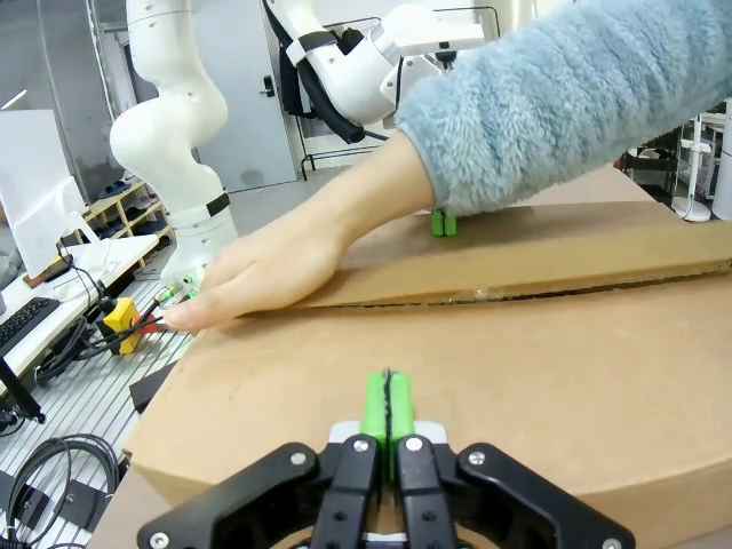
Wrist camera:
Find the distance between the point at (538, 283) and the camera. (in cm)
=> It's roughly 20.3 cm from the lens.
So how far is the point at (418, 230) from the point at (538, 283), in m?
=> I'd say 0.126 m.
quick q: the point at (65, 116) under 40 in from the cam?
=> No
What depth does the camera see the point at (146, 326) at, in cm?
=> It's about 66.8 cm away.
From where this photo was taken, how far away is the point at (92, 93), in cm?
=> 258.0 cm or so.
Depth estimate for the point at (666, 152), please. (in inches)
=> I'd say 83.9 in.
